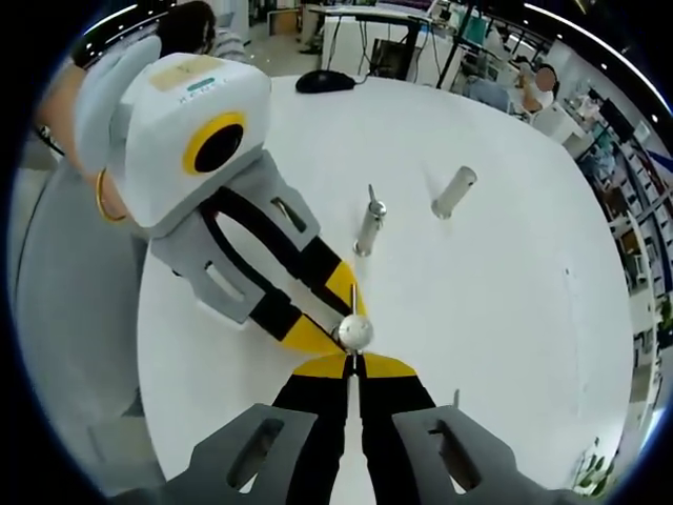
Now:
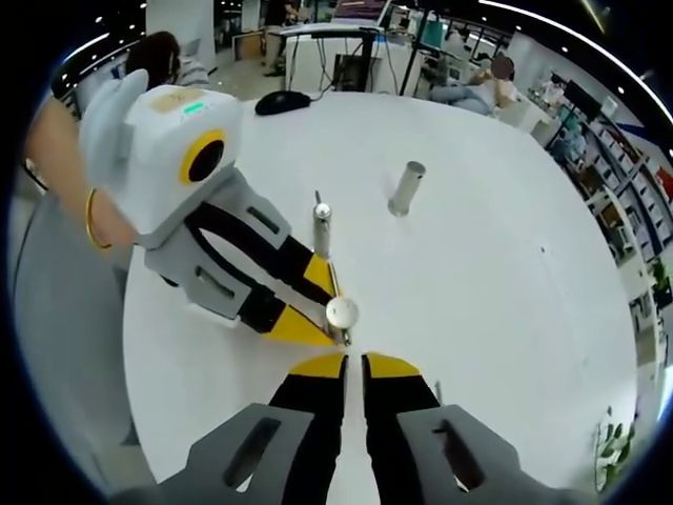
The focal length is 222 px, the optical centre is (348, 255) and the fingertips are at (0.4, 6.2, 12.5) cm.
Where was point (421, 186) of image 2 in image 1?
[468, 192]
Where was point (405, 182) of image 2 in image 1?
[454, 186]
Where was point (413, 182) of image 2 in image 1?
[462, 188]
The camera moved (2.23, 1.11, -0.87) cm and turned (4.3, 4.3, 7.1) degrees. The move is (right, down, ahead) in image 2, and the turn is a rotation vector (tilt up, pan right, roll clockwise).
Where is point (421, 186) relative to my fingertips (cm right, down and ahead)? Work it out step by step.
Same point in image 1: (468, 192)
Lens distortion: too large to triangulate
Depth: about 28.0 cm
Right of the camera: about 9.8 cm
Down from the camera: about -9.3 cm
Offset = (right, down, depth) - fingertips = (9.8, -9.3, 28.0) - (0.4, 6.2, 12.5) = (9.4, -15.5, 15.5) cm
Would the fingertips close on that exact spot? no
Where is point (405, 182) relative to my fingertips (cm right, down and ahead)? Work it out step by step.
Same point in image 1: (454, 186)
Lens distortion: too large to triangulate
Depth: about 21.2 cm
Right of the camera: about 5.8 cm
Down from the camera: about -7.4 cm
Offset = (right, down, depth) - fingertips = (5.8, -7.4, 21.2) - (0.4, 6.2, 12.5) = (5.4, -13.6, 8.7) cm
Would the fingertips close on that exact spot? no
